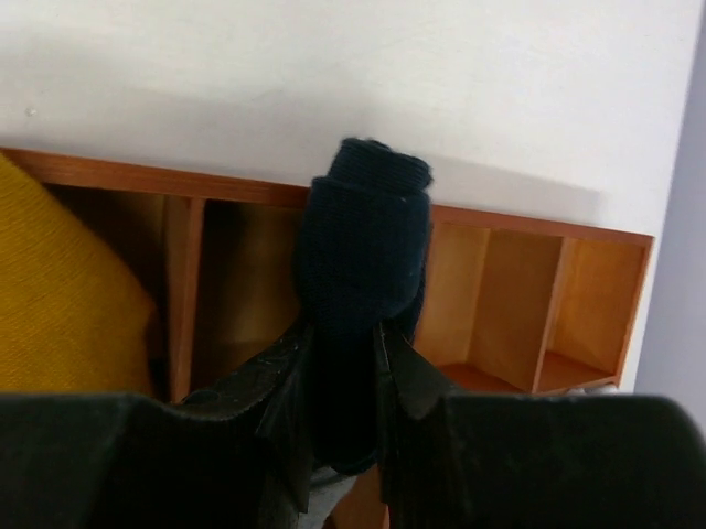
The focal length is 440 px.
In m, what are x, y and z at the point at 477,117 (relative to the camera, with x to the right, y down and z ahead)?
(0.059, -0.075, 0.223)

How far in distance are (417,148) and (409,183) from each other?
91 mm

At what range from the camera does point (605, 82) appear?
277mm

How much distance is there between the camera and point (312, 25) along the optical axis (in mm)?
167

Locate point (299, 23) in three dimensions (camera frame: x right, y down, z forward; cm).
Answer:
(-2.4, -9.1, 16.4)

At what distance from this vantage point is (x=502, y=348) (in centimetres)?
23.1

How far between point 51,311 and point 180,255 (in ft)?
0.12

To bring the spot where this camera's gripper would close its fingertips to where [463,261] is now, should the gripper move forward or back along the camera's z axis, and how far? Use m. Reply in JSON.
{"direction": "forward", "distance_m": 0.086}

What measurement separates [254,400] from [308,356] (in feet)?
0.09

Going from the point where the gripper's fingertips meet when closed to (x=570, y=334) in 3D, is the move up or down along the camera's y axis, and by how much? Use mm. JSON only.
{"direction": "down", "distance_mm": 29}

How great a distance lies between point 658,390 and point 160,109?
0.47m

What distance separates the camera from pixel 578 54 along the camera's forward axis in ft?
0.84

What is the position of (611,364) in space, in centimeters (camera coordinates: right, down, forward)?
(15.3, 6.2, 26.3)

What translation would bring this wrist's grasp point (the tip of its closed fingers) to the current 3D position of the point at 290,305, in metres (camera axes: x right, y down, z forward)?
(-0.025, 0.000, 0.035)

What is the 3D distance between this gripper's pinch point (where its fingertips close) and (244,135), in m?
0.08

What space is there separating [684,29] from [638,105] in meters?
0.08

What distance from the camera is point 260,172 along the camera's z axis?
6.60 inches

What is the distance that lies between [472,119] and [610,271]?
0.13 meters

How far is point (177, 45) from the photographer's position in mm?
144

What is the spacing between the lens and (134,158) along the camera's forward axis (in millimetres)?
143

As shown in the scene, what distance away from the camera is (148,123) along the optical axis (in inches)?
5.67

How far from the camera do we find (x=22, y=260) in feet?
0.28

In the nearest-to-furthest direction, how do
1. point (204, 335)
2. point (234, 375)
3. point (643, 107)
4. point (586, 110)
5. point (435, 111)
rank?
point (234, 375), point (204, 335), point (435, 111), point (586, 110), point (643, 107)

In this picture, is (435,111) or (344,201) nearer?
(344,201)

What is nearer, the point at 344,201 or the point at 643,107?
the point at 344,201

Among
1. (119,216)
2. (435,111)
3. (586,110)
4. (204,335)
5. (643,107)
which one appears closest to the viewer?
(119,216)

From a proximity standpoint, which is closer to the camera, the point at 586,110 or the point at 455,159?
the point at 455,159
